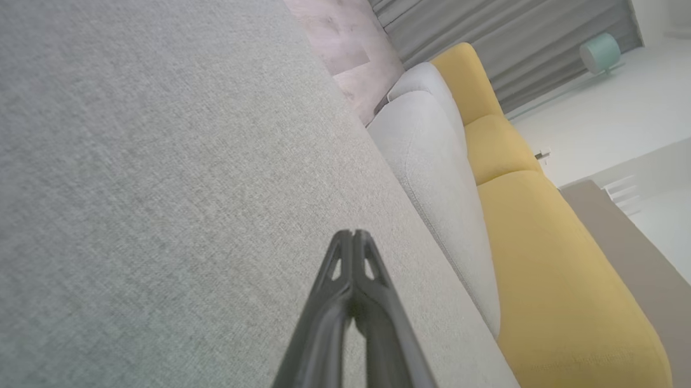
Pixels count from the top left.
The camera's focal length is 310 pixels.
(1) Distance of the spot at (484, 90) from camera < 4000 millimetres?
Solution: yep
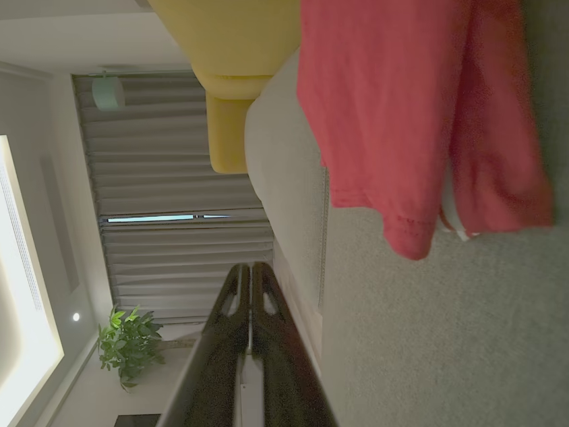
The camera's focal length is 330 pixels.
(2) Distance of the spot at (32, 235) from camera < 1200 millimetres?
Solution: nope
